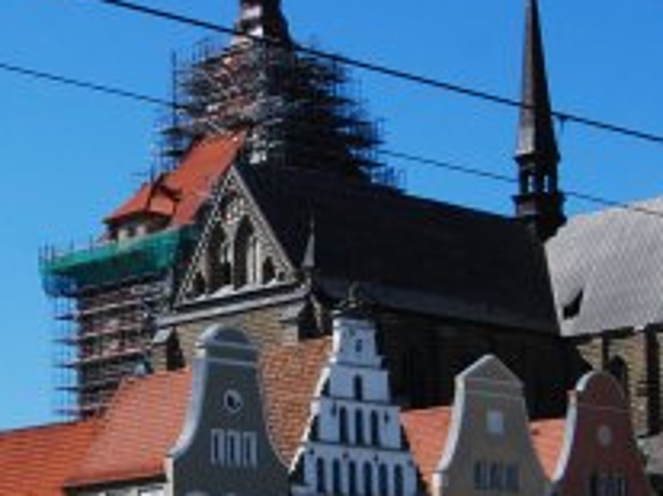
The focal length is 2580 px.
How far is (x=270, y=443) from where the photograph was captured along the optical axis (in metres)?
68.7

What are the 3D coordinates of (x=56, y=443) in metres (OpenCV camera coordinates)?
(-7.63, 5.42, 71.30)

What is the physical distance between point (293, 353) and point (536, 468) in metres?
8.73

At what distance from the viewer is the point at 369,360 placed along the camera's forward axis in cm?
7220

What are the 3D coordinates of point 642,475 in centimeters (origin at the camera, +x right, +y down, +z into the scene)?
(956, 703, 8062)

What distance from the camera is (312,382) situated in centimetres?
7149

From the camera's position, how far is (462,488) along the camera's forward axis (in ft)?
244

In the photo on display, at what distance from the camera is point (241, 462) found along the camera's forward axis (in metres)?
67.2

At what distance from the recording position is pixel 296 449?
69962 millimetres

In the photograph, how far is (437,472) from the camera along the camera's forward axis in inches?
2907

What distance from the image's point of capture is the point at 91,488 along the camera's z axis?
67.6m

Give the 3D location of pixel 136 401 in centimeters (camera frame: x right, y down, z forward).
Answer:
(-521, 411, 6890)

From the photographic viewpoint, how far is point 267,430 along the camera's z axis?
68.4 m
